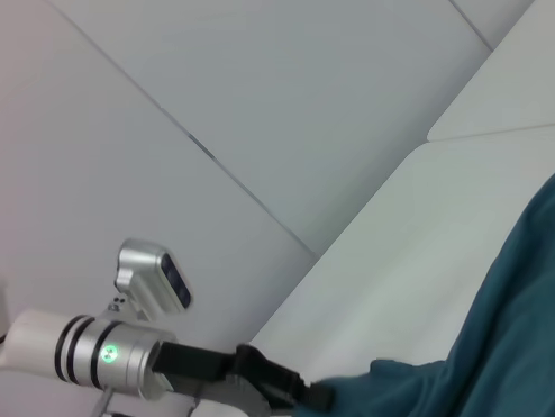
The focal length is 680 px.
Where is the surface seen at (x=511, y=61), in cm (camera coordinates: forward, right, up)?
(87.5, 30.5, 19.2)

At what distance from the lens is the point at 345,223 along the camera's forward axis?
3.121 feet

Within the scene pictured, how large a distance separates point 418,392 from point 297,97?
516 millimetres

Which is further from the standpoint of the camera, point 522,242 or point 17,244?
point 17,244

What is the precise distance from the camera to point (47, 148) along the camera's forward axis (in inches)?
33.00

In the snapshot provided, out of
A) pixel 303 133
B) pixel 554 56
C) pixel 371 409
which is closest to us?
pixel 371 409

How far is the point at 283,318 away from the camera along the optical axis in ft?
2.734

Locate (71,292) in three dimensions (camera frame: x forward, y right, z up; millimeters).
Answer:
(858, -253, -104)

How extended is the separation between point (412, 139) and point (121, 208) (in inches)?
16.22

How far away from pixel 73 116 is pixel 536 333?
0.607 m

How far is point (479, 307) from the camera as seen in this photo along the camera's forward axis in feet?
1.684

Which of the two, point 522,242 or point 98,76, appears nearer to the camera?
point 522,242

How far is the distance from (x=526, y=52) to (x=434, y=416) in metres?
0.560

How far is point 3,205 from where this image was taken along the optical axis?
32.57 inches

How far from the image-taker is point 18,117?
82.5 cm

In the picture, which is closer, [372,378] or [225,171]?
[372,378]

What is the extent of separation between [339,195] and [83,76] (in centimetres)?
36.6

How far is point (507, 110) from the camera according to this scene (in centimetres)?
77.4

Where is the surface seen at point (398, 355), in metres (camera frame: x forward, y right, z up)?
(0.584, 0.104, -0.127)

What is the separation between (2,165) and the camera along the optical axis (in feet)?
2.702

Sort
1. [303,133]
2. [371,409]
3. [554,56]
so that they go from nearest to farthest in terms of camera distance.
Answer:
[371,409]
[554,56]
[303,133]

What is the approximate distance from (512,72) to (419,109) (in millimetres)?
155

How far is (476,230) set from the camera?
2.070ft
